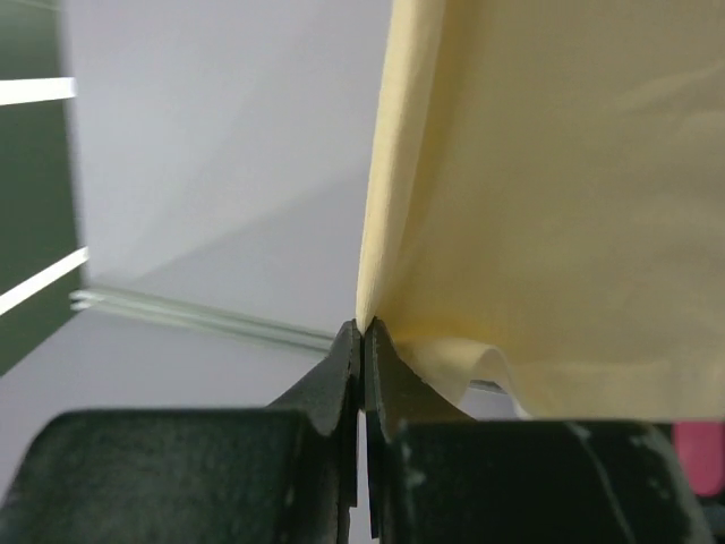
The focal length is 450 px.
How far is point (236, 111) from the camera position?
0.564 meters

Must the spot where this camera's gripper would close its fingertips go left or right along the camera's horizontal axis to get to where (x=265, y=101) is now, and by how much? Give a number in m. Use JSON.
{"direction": "left", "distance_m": 0.128}

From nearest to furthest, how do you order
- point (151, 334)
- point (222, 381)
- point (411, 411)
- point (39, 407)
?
point (411, 411)
point (39, 407)
point (222, 381)
point (151, 334)

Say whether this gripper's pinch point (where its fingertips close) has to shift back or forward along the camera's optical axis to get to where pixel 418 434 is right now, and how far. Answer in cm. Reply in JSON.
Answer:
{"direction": "back", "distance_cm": 11.4}

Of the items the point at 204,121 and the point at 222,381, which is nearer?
the point at 204,121

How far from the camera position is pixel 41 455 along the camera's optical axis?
3.3cm

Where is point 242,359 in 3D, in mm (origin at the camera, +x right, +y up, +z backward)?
(-188, -128, -662)

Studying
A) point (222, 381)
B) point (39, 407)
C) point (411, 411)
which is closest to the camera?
point (411, 411)

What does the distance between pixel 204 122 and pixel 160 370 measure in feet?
1.111

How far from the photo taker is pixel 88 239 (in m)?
0.672

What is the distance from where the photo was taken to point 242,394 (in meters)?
0.606

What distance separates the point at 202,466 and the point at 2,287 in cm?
128.3

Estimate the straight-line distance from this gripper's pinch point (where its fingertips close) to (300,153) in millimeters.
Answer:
474

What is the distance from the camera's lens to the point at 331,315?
690 mm

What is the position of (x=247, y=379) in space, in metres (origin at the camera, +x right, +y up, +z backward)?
(-0.174, -0.150, -0.632)

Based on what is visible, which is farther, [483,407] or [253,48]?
[483,407]

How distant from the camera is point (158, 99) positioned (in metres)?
0.568

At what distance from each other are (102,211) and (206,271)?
17.2cm

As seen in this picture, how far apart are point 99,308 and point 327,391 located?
2.387 ft

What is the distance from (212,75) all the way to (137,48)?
98 millimetres

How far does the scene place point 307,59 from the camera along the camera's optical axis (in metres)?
0.529

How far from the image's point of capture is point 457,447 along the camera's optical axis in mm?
33

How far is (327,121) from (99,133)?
316 millimetres

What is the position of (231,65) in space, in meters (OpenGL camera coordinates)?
(-0.169, 0.256, -0.540)

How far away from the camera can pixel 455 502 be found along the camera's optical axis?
1.18 inches

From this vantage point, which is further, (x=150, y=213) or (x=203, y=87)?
(x=150, y=213)

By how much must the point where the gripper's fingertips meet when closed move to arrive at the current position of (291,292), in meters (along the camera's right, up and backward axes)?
(-0.116, -0.010, -0.528)
